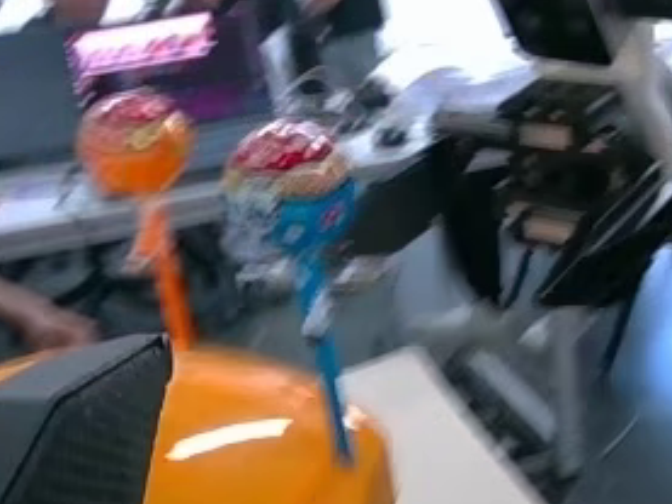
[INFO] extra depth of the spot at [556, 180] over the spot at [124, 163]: 8 centimeters.
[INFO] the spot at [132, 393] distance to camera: 9 centimeters.
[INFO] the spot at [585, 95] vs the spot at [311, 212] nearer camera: The spot at [311, 212].
